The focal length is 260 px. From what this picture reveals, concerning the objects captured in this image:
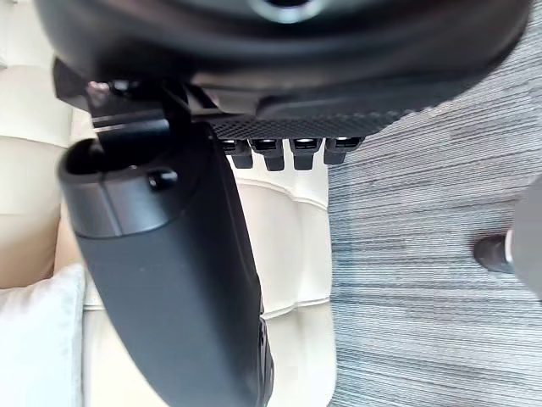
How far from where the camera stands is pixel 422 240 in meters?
0.556

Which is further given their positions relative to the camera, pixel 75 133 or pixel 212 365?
pixel 75 133

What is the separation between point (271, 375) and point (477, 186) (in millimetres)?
588

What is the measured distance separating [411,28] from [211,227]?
0.050 m

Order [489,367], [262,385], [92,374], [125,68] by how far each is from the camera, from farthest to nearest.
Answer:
[489,367] > [92,374] > [262,385] > [125,68]

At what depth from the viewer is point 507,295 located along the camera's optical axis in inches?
18.94

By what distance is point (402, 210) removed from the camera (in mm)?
578

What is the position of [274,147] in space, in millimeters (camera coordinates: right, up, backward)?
(-1, 26, -111)

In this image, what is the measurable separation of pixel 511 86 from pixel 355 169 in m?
0.335

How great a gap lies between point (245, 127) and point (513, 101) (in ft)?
2.151

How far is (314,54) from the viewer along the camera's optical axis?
0.134 ft

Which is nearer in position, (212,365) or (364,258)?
(212,365)

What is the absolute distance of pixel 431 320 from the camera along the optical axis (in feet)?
1.772

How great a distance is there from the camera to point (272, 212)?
391 mm

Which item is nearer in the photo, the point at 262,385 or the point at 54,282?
the point at 262,385

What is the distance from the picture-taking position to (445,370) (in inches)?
20.54

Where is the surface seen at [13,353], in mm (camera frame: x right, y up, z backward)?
(-371, -205, -347)

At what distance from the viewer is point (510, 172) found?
0.485 m

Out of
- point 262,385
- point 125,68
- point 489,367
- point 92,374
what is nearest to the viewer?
point 125,68

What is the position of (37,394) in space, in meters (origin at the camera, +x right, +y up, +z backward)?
(-0.344, -0.270, -0.354)

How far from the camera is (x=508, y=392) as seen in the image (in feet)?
1.531

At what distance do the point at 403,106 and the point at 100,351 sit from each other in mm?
504

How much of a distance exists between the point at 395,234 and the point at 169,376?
600 millimetres
